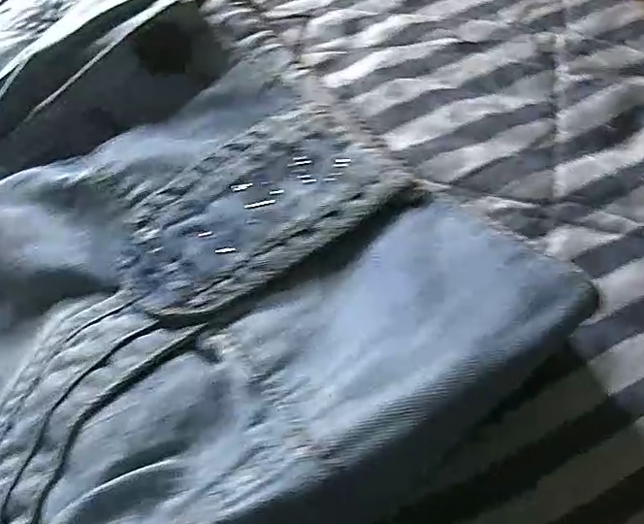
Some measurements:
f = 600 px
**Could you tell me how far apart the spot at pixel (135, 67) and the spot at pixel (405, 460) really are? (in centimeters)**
18.9 centimeters.

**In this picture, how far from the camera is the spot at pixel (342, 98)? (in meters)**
0.215 meters.

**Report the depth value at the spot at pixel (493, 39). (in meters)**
0.219 meters.

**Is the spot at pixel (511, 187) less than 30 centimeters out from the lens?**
Yes.

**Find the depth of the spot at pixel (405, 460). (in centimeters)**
12.2 centimeters.

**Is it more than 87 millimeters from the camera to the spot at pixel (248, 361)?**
Yes.

